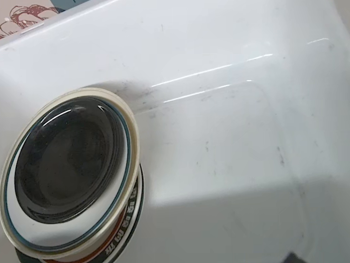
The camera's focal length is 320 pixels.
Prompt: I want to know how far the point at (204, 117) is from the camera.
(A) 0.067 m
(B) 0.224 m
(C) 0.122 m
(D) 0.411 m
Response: (D)

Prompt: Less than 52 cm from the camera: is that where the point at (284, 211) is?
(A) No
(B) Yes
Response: (B)

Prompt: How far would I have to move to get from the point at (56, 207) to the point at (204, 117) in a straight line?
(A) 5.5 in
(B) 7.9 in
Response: (B)

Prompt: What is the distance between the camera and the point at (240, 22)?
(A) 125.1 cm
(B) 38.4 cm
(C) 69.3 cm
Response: (B)

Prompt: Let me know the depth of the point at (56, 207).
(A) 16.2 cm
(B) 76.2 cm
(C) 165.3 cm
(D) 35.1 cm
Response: (D)

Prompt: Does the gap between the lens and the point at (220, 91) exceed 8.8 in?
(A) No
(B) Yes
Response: (B)

